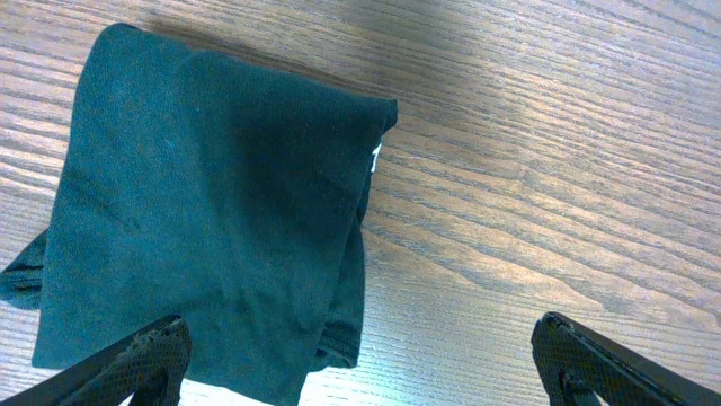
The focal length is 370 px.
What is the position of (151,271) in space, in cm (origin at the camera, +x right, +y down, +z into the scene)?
(-10.5, 3.3, 18.1)

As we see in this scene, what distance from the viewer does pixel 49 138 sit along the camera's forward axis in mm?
204

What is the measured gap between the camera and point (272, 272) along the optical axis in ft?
0.613

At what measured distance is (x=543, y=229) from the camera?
9.06 inches

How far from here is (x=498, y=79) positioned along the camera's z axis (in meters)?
0.231

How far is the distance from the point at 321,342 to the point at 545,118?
19.3 centimetres

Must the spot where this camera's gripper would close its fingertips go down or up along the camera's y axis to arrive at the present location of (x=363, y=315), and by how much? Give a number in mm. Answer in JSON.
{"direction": "down", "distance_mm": 30}

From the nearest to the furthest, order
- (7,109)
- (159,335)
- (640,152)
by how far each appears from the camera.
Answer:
1. (159,335)
2. (7,109)
3. (640,152)

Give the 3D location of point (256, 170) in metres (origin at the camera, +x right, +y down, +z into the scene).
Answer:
(-0.052, -0.016, 0.179)

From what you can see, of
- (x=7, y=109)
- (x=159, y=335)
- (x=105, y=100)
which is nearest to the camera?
(x=159, y=335)

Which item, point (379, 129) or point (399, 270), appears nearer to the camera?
point (379, 129)

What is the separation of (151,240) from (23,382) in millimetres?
114

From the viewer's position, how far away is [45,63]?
20.5 cm

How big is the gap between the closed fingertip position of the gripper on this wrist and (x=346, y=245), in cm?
10.4

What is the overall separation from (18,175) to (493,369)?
11.68 inches

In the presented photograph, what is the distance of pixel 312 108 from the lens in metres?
0.181

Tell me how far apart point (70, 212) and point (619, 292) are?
0.315 meters

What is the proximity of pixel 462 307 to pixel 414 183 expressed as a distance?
81 millimetres

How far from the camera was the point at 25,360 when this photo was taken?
0.647ft

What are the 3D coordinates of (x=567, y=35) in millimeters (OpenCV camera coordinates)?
(134, -110, 237)

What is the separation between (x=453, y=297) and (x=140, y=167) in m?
0.184

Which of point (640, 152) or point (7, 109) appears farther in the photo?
point (640, 152)

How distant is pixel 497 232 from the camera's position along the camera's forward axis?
0.745ft

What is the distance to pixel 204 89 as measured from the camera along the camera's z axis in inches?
6.72

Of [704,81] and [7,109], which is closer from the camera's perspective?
[7,109]

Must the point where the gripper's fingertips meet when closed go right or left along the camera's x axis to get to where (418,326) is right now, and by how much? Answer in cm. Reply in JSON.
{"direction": "right", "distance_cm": 3.4}

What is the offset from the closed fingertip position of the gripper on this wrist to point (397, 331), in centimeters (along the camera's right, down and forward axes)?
(2.1, 4.2, 12.3)
